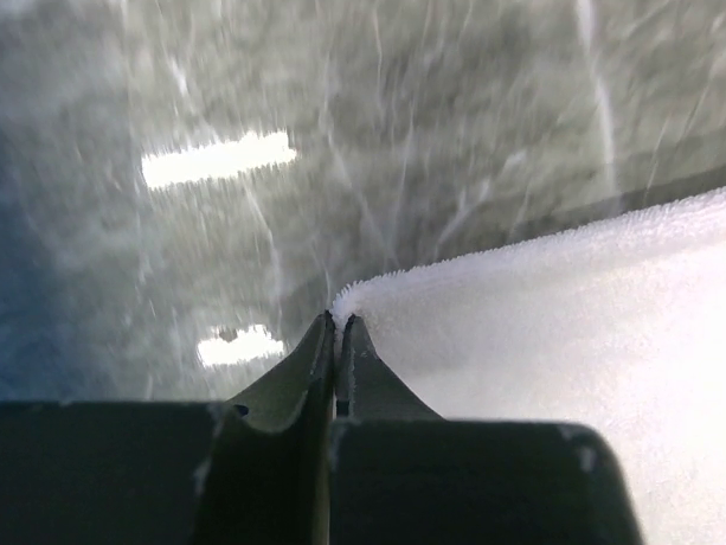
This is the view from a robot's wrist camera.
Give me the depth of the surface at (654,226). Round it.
6 in.
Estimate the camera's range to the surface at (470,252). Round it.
7 in.
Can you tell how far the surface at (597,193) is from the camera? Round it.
6 in.
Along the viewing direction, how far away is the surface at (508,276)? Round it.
7 in.
